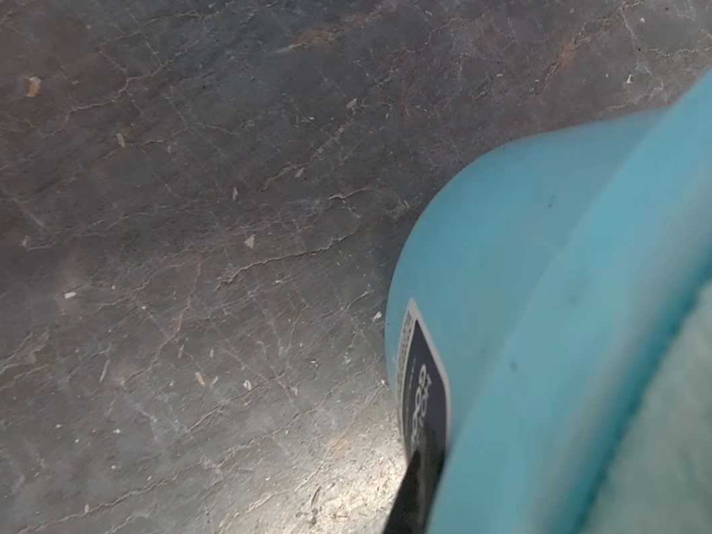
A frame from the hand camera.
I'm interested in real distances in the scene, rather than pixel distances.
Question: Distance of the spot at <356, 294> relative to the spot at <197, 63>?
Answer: around 13.9 centimetres

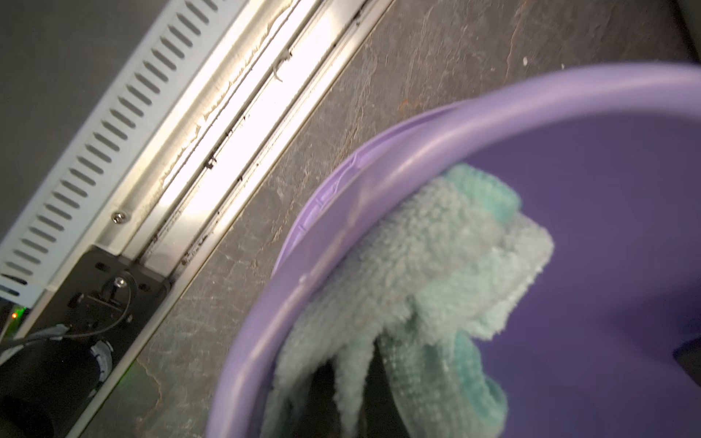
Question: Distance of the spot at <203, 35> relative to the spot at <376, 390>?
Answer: around 26.4 centimetres

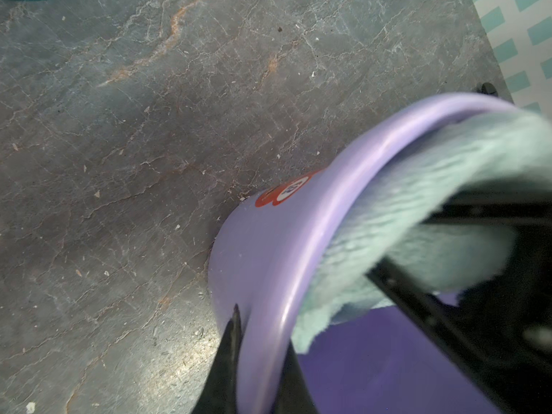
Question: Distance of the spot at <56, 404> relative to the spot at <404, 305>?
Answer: around 27.4 centimetres

